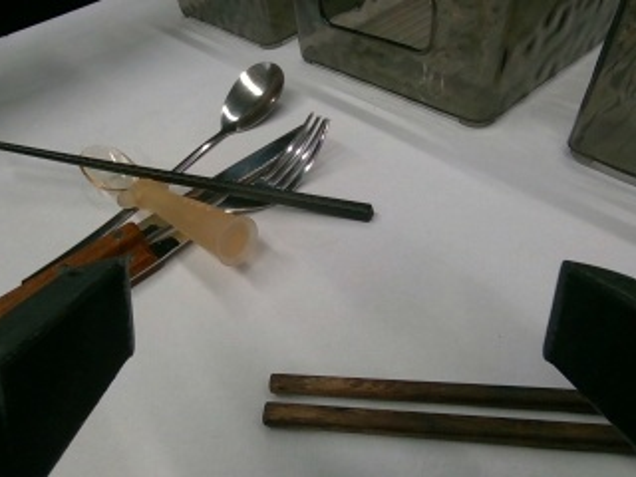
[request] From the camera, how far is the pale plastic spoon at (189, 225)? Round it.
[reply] 0.17 m
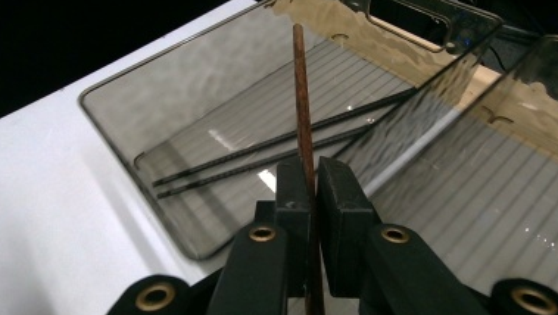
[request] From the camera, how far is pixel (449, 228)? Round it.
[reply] 0.21 m
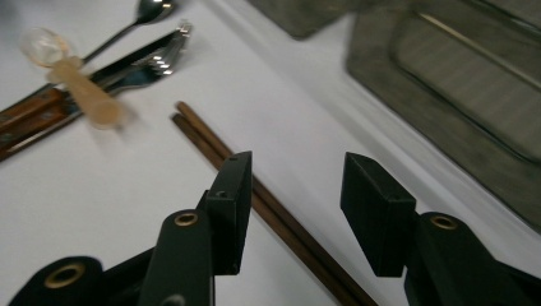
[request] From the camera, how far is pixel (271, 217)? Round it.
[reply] 0.15 m
